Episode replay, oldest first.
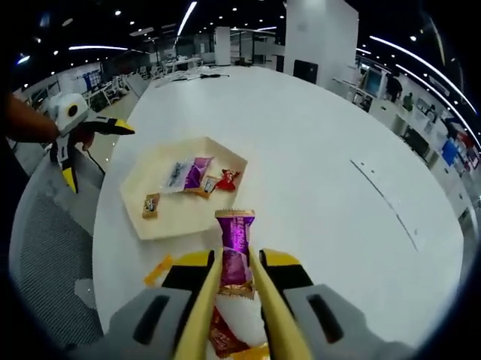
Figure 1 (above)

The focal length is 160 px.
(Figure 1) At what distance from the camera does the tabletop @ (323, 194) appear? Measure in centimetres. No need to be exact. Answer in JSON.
{"answer_cm": 25}
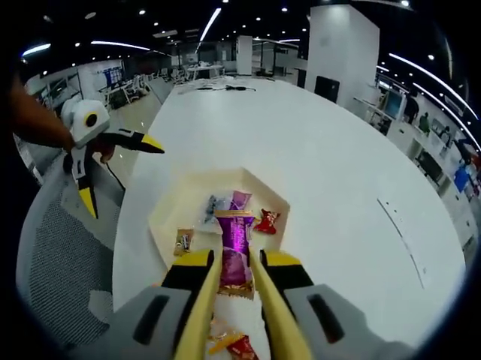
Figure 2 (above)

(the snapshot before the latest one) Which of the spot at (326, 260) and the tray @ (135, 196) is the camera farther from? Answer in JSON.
{"answer": "tray @ (135, 196)"}
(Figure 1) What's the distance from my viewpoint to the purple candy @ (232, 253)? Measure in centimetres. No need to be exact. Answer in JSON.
{"answer_cm": 13}
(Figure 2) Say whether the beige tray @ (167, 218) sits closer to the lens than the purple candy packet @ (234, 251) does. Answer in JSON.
{"answer": false}
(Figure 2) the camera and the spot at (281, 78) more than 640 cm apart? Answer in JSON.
{"answer": false}
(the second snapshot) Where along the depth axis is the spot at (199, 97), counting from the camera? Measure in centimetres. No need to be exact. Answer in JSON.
{"answer_cm": 83}
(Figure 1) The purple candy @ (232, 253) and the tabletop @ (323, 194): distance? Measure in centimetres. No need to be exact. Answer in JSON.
{"answer_cm": 20}
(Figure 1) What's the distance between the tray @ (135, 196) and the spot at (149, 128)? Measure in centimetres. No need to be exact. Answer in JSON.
{"answer_cm": 29}
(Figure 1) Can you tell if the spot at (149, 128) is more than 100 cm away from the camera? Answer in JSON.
{"answer": false}
